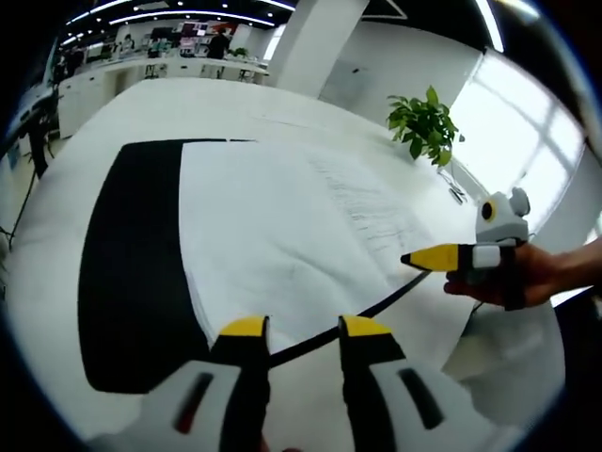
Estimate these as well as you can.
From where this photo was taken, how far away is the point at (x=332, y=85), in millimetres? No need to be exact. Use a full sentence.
The distance from the camera to the point at (x=332, y=85) is 2869mm.

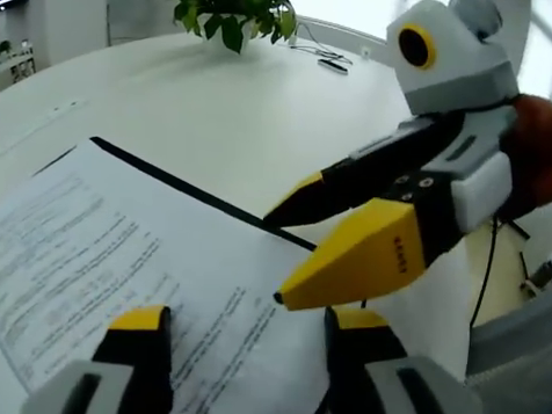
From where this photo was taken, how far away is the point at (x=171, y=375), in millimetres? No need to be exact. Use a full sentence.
The distance from the camera to the point at (x=171, y=375) is 91mm.

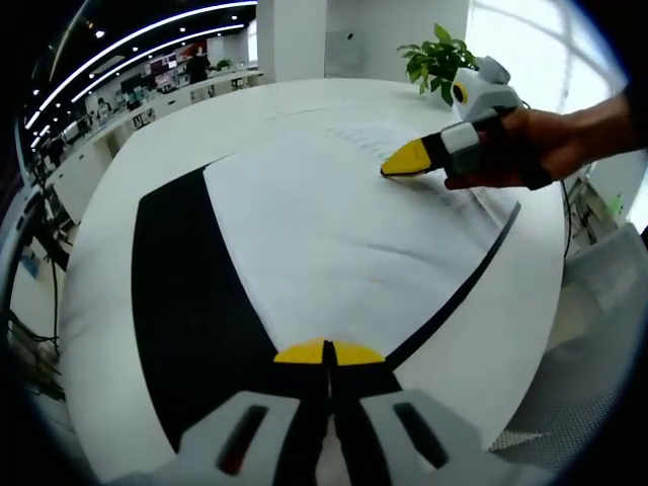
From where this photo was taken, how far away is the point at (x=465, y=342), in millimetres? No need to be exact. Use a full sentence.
The distance from the camera to the point at (x=465, y=342) is 119mm.

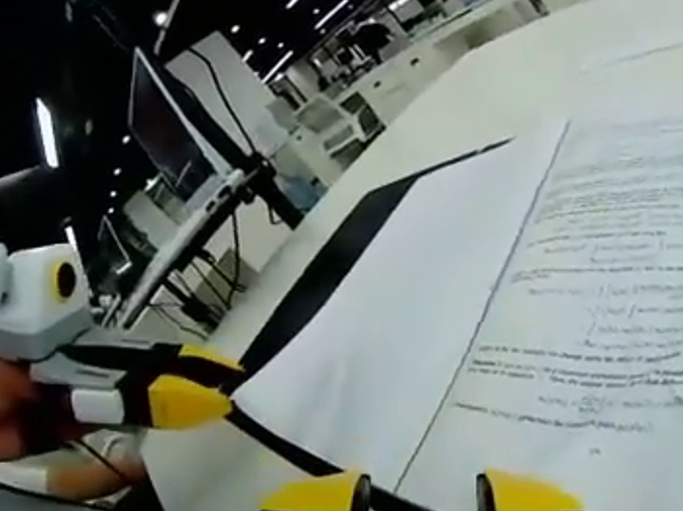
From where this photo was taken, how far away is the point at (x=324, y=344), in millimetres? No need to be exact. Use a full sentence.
The distance from the camera to the point at (x=324, y=344) is 295mm.

